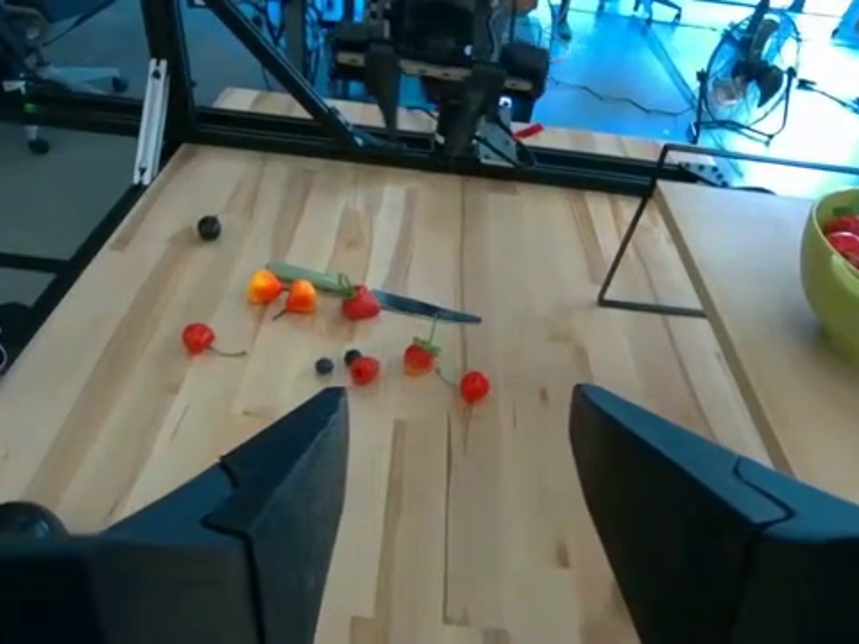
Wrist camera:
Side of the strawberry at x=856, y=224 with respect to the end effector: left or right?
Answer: right
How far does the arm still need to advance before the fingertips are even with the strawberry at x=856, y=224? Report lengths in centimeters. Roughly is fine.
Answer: 26 cm
